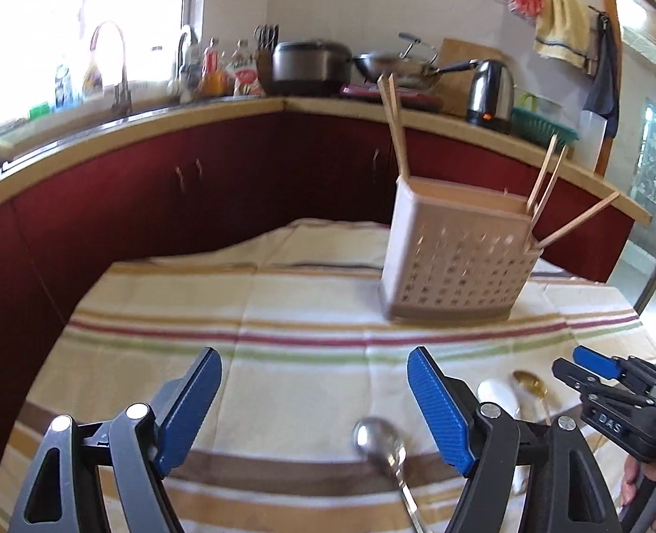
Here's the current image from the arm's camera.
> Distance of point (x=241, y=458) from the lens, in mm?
178 millimetres
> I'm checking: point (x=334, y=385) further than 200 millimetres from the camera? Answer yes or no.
Yes
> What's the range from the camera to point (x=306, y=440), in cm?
19.7 centimetres
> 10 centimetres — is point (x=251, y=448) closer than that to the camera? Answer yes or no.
No
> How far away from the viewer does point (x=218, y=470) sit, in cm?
16.6 centimetres
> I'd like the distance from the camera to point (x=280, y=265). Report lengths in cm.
40.2 centimetres
